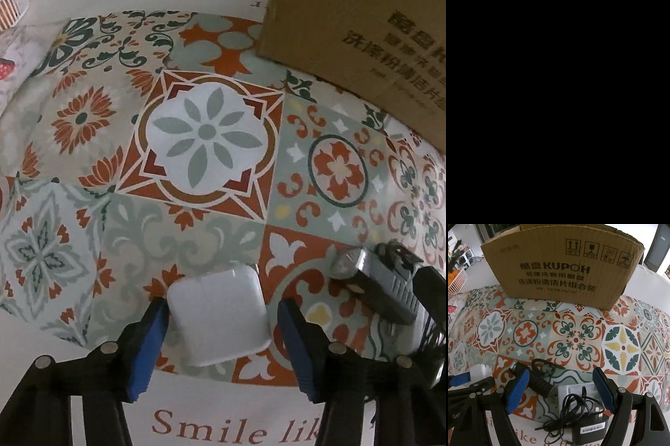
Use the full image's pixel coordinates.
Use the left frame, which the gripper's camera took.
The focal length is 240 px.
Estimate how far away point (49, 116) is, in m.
0.130
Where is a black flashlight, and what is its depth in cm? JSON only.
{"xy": [374, 284], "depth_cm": 11.4}
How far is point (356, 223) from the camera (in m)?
0.144
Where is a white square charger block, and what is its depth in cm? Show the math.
Pixel: (221, 316)
Edge pixels: (177, 326), (264, 304)
Apparent size = sqrt((264 - 177)**2 + (326 - 304)**2) = 90 px
Physical size ~ 4.1 cm
Depth = focal length * physical size / apparent size = 240 * 4.1 / 90 = 10.9 cm
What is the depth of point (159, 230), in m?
0.133
